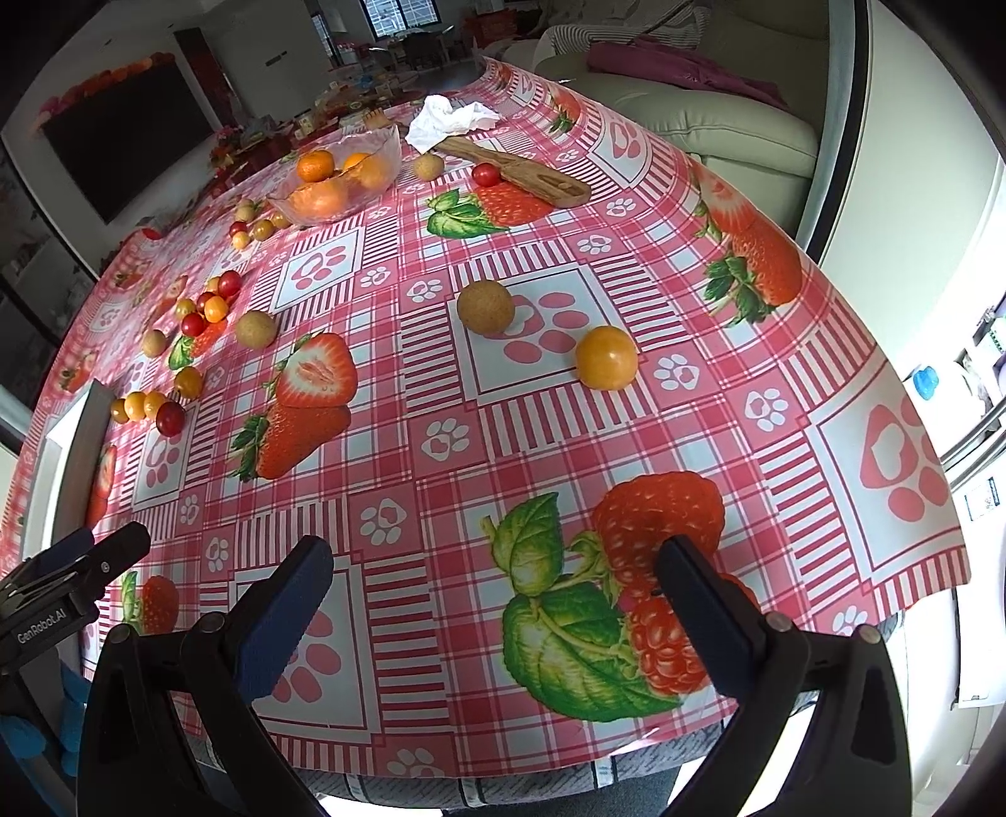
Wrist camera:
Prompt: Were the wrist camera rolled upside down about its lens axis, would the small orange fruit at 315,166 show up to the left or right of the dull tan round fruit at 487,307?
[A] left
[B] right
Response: [B] right

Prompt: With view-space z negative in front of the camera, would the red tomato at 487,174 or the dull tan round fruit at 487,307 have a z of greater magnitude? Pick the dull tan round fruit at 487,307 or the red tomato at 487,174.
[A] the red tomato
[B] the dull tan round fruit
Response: [A] the red tomato

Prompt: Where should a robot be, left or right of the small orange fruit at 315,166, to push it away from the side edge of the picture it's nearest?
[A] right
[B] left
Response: [B] left

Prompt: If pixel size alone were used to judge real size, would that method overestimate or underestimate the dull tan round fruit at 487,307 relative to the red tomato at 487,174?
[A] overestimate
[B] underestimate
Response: [A] overestimate

